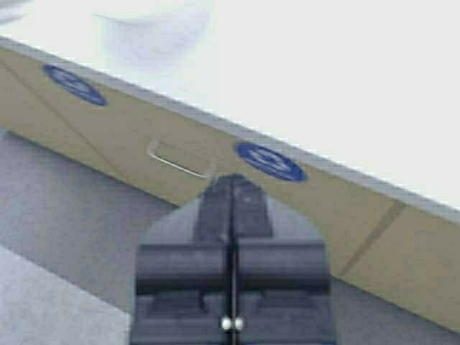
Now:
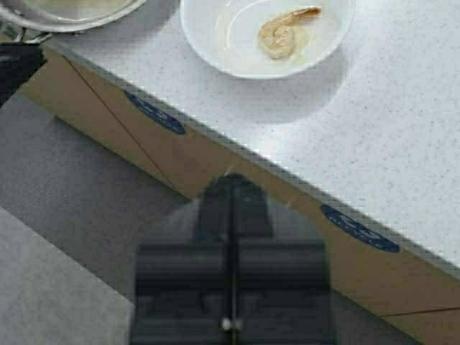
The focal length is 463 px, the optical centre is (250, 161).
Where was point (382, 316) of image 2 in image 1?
[341, 277]
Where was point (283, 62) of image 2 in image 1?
[162, 4]
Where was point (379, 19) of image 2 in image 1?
out of view
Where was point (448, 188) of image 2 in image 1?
[316, 95]
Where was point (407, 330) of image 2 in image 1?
[364, 286]
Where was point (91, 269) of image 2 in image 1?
[57, 273]
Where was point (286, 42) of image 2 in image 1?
out of view
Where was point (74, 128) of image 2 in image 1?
[27, 140]
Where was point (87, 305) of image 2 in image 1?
[56, 309]
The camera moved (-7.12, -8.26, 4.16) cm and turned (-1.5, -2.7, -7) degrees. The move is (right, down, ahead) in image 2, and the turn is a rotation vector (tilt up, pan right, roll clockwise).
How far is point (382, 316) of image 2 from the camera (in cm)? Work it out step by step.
Same point in image 1: (341, 277)
Lens distortion: small
Corrected for the turn = (341, 277) rotated by (1.5, 2.7, 7) degrees = (349, 277)
Parallax in y = 277 - 316 = -39 px
Pixels from centre = 277 - 161 = 116 px
Depth = (focal length × move down - pixels from centre × move ahead) / parallax = (463 × (-8.26) - 116 × 4.16) / (-39) = (-3824.38 - 482.56) / (-39) = -4306.94 / (-39) = 110.4 cm
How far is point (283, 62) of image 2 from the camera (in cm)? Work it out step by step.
Same point in image 1: (162, 4)
Lens distortion: small
Corrected for the turn = (162, 4) rotated by (1.5, 2.7, 7) degrees = (204, -17)
Parallax in x = 204 - 283 = -79 px
Pixels from centre = 204 - 250 = -46 px
Depth = (focal length × move right - pixels from centre × move ahead) / parallax = (463 × (-7.12) - (-46) × 4.16) / (-79) = (-3296.56 - (-191.36)) / (-79) = -3105.2 / (-79) = 39.3 cm
